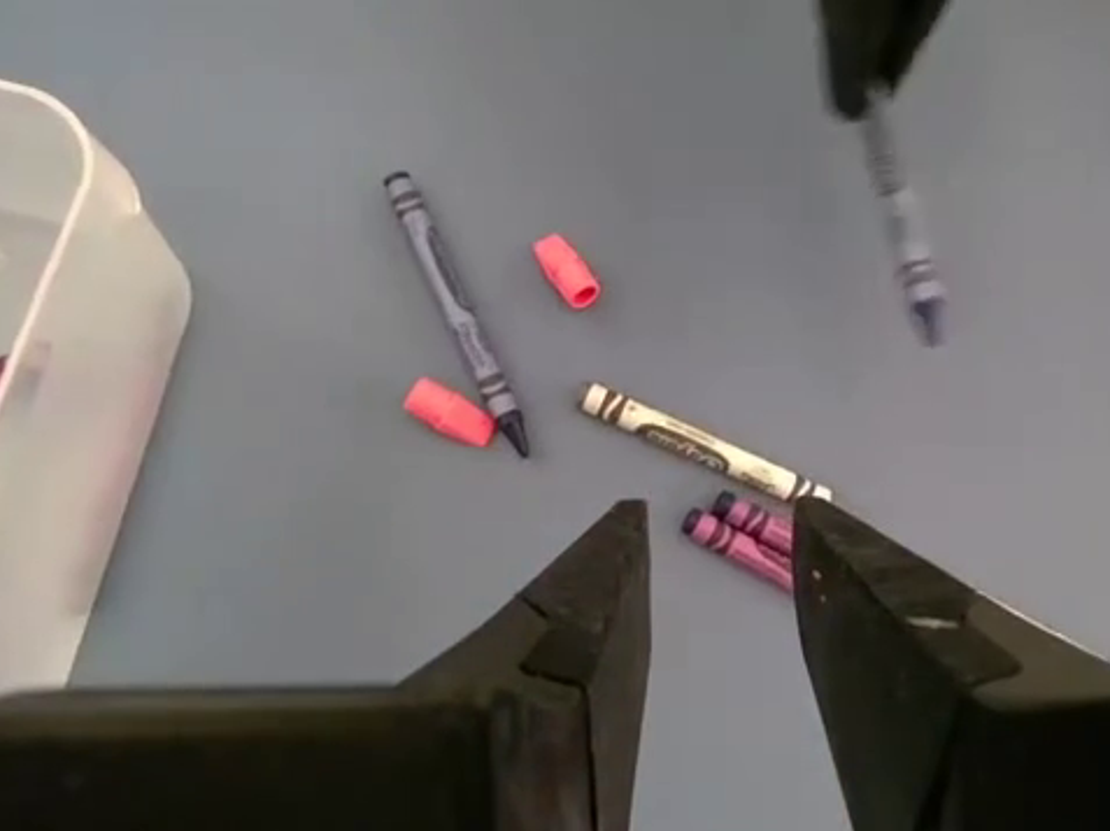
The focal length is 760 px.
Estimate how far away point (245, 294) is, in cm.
21.7
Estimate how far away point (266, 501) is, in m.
0.206
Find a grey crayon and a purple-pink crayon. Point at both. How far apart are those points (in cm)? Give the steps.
Grey crayon: pixel (443, 280), depth ~ 22.0 cm
Purple-pink crayon: pixel (706, 527), depth ~ 21.3 cm
Gap in the image plane ~ 10.4 cm
Depth gap = 22.0 - 21.3 = 0.7 cm
Straight-line distance = sqrt(gap in the image plane**2 + depth gap**2) = sqrt(10.4**2 + 0.7**2) = 10.4 cm
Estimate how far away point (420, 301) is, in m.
0.223
